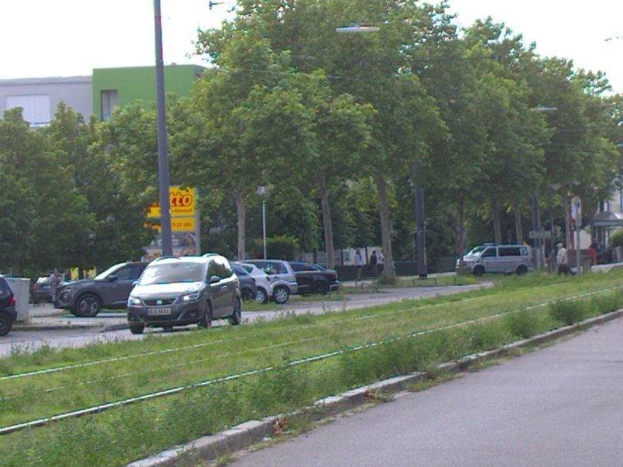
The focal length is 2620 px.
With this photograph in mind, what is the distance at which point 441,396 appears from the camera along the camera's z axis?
84.0ft

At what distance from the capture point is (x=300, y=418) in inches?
810

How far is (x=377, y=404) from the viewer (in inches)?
950

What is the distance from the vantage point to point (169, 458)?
16.8 meters

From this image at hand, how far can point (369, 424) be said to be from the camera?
21.6 m
